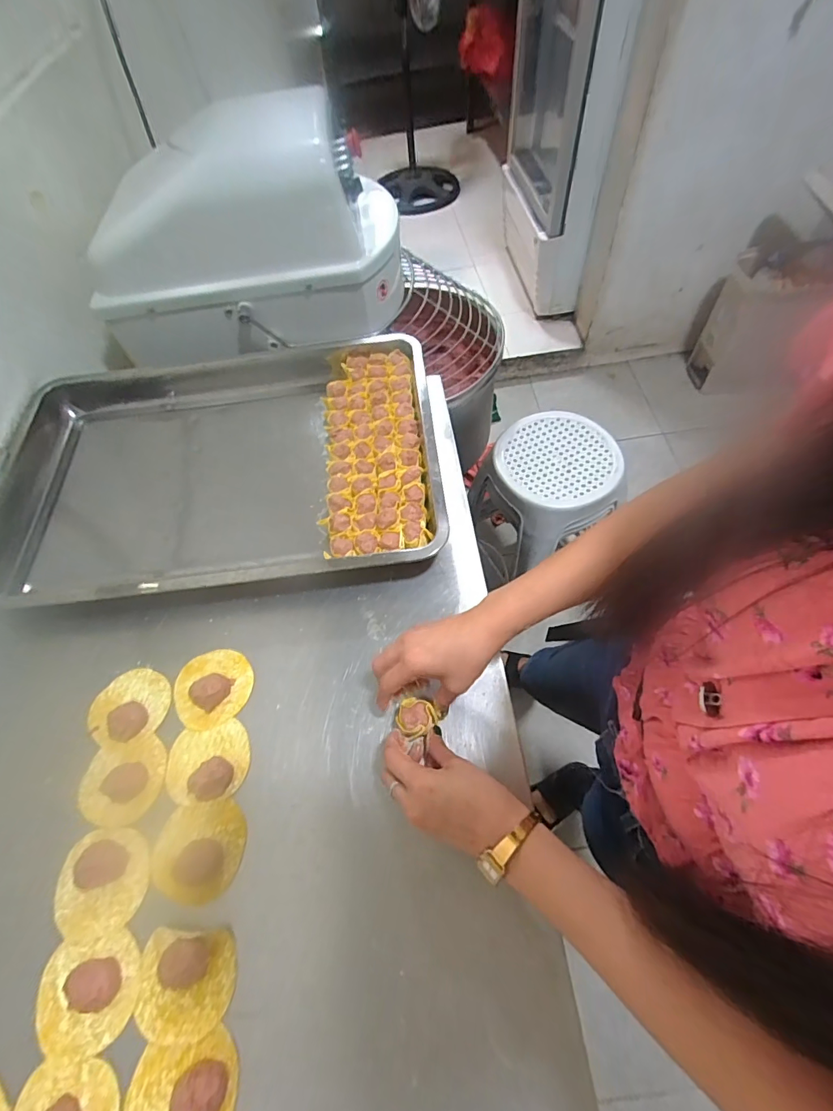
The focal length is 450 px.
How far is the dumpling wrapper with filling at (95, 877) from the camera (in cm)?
39.8
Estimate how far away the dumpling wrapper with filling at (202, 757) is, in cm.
44.0
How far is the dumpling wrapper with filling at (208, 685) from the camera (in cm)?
47.7
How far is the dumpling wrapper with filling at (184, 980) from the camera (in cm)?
36.0
